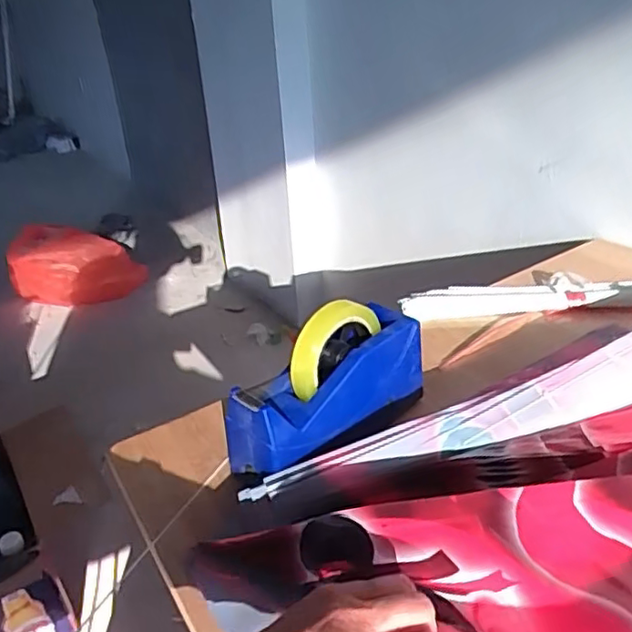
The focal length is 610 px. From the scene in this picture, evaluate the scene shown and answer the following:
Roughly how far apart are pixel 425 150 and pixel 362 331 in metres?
0.679

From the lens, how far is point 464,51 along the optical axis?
97.9 cm

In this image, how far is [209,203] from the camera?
209.8 cm

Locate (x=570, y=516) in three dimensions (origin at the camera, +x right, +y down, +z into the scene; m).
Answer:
(0.174, 0.137, 0.414)

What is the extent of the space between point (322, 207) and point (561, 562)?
1226 mm

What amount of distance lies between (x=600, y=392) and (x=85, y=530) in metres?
0.925

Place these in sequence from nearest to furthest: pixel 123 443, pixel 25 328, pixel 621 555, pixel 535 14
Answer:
1. pixel 621 555
2. pixel 123 443
3. pixel 535 14
4. pixel 25 328

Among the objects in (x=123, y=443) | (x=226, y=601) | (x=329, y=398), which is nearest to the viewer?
(x=226, y=601)

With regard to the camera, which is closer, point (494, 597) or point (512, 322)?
point (494, 597)

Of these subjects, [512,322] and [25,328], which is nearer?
[512,322]

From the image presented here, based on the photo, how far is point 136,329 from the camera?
1.918 m

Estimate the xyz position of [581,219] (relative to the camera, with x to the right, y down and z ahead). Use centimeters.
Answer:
(46.4, -17.0, 106.1)

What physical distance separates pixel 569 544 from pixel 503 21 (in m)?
0.725

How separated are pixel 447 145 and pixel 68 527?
37.97 inches

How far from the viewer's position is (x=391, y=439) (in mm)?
500

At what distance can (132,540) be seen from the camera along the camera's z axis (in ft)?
3.690

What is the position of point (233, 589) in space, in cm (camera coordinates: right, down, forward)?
(-6.0, 19.9, 44.1)

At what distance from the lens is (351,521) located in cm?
40.0

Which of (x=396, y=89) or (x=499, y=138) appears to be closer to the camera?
(x=499, y=138)

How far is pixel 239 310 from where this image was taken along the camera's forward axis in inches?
71.32

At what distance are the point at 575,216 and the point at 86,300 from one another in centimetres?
151.3

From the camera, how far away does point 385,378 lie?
56.7 cm

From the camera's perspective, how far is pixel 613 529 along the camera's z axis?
0.409 meters
